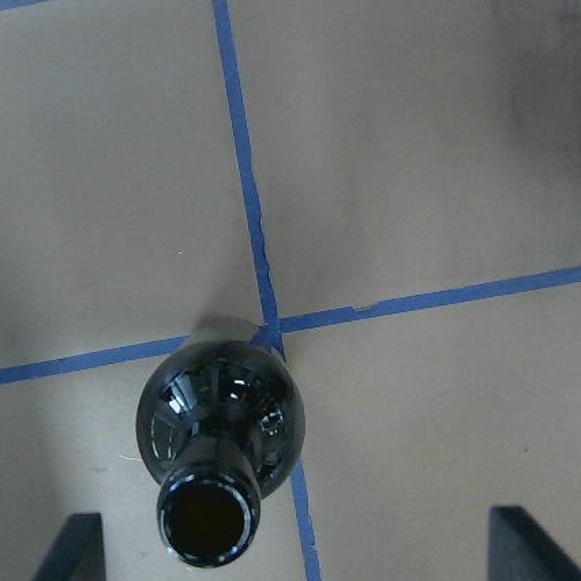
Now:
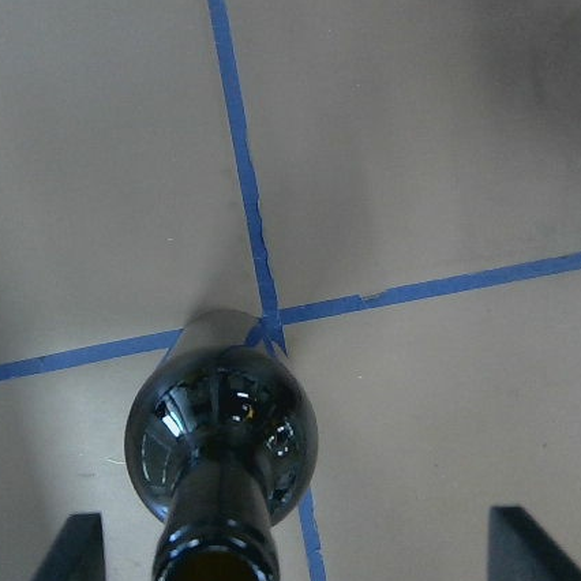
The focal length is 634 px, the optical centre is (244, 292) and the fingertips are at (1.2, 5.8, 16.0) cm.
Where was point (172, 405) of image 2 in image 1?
[177, 390]
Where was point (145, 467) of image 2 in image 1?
[154, 446]
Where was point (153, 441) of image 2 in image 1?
[160, 421]
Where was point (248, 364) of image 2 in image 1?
[246, 356]
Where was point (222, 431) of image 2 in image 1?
[220, 408]
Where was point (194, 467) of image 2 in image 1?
[194, 441]
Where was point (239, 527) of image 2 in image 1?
[228, 468]
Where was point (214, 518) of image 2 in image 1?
[208, 461]
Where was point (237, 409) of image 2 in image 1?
[234, 390]
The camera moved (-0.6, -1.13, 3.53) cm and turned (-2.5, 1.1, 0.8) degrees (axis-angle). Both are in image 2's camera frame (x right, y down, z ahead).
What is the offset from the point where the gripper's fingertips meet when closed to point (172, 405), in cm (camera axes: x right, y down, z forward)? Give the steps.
Match in image 1: (177, 390)
Lens distortion: small
With the camera's turn undone = (177, 390) rotated by (2.5, -1.1, -0.8) degrees = (166, 363)
Parallax in y = 363 - 405 = -42 px
Pixels from centre = 363 - 292 = 71 px
Depth = (focal length * move down - pixels from centre * move ahead) / parallax = (634 * (-1.13) - 71 * 3.53) / (-42) = (-716.42 - 250.63) / (-42) = -967.05 / (-42) = 23.0 cm
Right of the camera = (x - centre x) * depth / focal length = (172 - 244) * 23.0 / 634 = -2.6 cm
Down from the camera = (y - centre y) * depth / focal length = (405 - 292) * 23.0 / 634 = 4.1 cm
From the fingertips = (right, down, depth) - fingertips = (-2.6, 4.1, 23.0) - (1.2, 5.8, 16.0) = (-3.8, -1.7, 7.0) cm
Would closing now pinch that exact spot? no
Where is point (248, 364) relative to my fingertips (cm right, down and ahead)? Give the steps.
Match in image 1: (246, 356)
Lens distortion: small
With the camera's turn undone = (246, 356) rotated by (2.5, -1.1, -0.8) degrees = (235, 328)
Parallax in y = 328 - 364 = -36 px
Pixels from centre = 328 - 292 = 36 px
Depth = (focal length * move down - pixels from centre * move ahead) / parallax = (634 * (-1.13) - 36 * 3.53) / (-36) = (-716.42 - 127.08) / (-36) = -843.5 / (-36) = 23.4 cm
Right of the camera = (x - centre x) * depth / focal length = (248 - 244) * 23.4 / 634 = 0.1 cm
Down from the camera = (y - centre y) * depth / focal length = (364 - 292) * 23.4 / 634 = 2.7 cm
From the fingertips = (right, down, depth) - fingertips = (0.1, 2.7, 23.4) - (1.2, 5.8, 16.0) = (-1.1, -3.1, 7.4) cm
Would closing now pinch that exact spot? no
